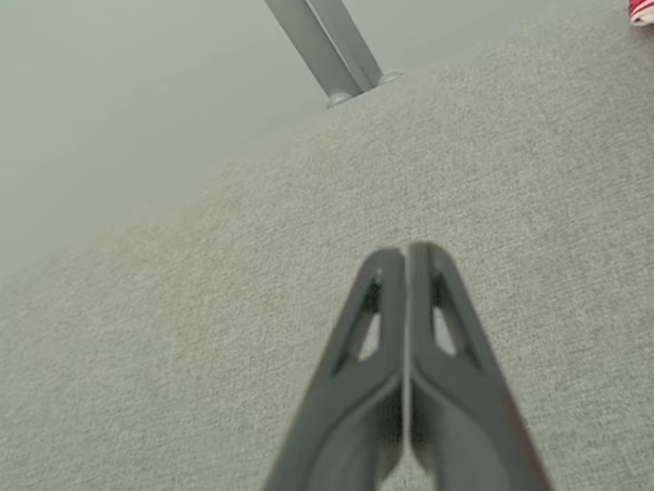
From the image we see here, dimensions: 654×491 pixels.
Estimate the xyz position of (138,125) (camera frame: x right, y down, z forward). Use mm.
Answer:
(-232, -149, 891)

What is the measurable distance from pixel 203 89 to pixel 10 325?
1.417 ft

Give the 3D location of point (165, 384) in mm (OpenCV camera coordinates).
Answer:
(-76, 66, 347)

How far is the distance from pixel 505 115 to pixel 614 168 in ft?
0.280

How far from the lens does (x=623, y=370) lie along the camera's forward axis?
0.222m

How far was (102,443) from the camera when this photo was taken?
341mm

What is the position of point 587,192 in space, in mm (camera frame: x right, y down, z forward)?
(108, -21, 283)

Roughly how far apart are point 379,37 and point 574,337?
0.601m

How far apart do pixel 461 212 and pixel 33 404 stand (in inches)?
10.13

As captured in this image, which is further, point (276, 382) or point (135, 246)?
point (135, 246)

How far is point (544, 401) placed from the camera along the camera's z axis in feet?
0.758

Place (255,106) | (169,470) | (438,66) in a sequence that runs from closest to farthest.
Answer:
(169,470)
(438,66)
(255,106)

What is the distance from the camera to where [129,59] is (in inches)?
32.88

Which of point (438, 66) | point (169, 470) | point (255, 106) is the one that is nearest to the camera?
point (169, 470)

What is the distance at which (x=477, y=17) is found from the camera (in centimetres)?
74.9

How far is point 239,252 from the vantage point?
1.306 ft

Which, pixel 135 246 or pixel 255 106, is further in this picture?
pixel 255 106

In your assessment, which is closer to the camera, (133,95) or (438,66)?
(438,66)

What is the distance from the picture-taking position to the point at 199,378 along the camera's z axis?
1.099ft

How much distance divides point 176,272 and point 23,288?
0.185 metres

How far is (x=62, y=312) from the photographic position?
468mm

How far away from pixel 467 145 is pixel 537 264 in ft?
0.339

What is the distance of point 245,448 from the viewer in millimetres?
290
